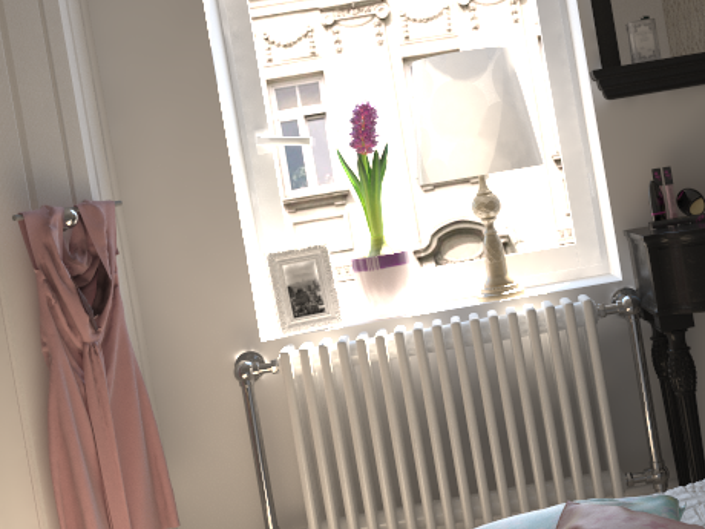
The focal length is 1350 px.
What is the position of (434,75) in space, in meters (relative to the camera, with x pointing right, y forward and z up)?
(0.21, 3.45, 0.48)

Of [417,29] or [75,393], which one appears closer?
[75,393]

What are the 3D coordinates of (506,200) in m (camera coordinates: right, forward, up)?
(0.43, 3.74, 0.18)

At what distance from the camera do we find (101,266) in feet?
10.6

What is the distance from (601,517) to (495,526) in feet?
0.71

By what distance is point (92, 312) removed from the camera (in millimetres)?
3156

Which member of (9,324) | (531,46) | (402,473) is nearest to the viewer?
(9,324)

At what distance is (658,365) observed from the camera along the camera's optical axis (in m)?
3.41

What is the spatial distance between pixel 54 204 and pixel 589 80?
136 centimetres

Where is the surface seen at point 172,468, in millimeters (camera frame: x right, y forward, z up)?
(-457, 3583, -522)

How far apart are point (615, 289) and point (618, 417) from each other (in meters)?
0.34

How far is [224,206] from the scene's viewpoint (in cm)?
353

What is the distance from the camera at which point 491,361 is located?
351cm

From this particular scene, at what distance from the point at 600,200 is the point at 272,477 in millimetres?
1148

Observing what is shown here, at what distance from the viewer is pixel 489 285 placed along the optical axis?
11.7ft

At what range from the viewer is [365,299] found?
141 inches

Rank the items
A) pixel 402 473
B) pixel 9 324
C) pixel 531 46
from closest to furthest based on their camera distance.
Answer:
pixel 9 324
pixel 402 473
pixel 531 46

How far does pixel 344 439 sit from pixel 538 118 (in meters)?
1.04

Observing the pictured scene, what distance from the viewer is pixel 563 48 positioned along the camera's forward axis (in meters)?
3.69

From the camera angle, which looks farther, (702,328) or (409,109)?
(409,109)

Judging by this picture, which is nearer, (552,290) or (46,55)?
(46,55)

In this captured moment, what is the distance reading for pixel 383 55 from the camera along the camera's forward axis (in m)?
3.73

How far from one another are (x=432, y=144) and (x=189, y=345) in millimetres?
813
